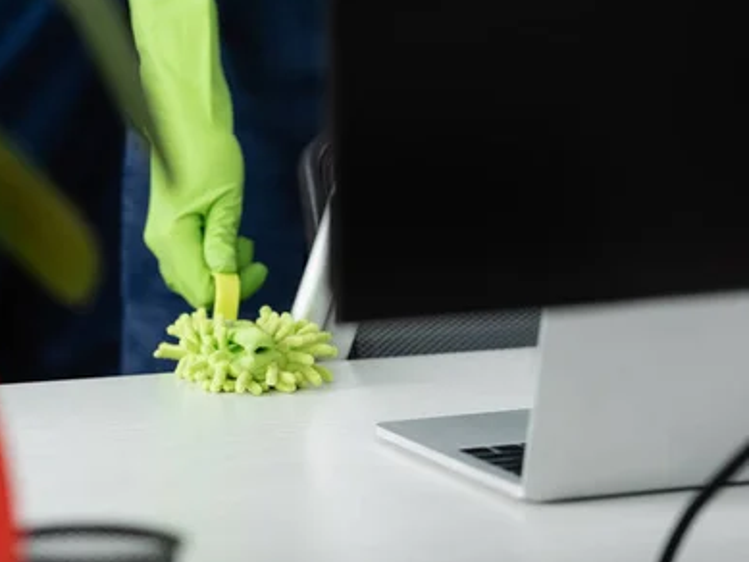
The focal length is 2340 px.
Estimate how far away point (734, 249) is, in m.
1.27
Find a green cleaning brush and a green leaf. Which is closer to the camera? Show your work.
Green cleaning brush: at (249, 353), depth ≈ 194.1 cm
Green leaf: at (12, 201), depth ≈ 104.6 cm
Comparison: 104.6 < 194.1
Closer: green leaf
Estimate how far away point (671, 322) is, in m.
1.47
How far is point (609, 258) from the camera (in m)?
1.25
